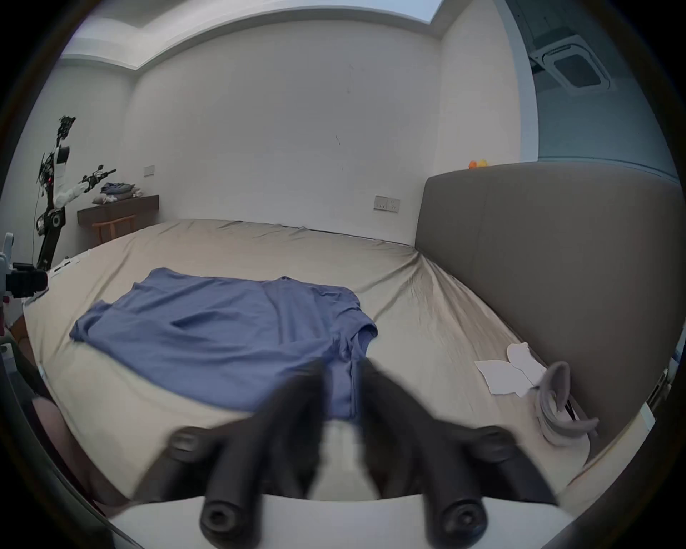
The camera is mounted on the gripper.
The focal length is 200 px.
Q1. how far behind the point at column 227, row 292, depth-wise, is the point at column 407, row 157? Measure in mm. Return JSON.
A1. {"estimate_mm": 730}

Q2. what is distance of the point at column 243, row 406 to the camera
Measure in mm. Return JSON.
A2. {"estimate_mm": 211}

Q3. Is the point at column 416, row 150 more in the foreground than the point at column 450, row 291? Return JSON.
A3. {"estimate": false}

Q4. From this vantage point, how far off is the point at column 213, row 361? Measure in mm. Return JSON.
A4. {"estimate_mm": 266}

